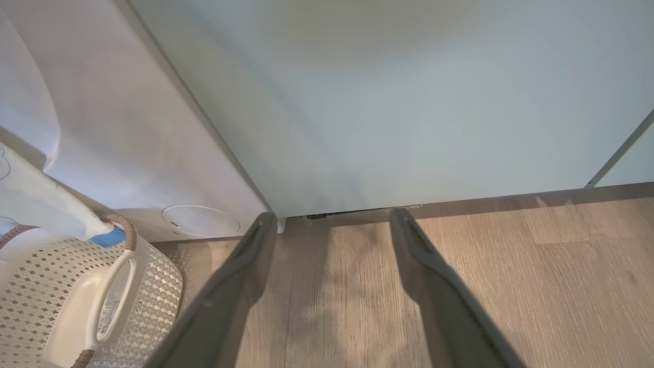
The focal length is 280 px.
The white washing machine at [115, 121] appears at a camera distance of 25.0 cm.
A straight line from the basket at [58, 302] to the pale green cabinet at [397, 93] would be 65.5 cm long.
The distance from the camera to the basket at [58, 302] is 47.6 cm.
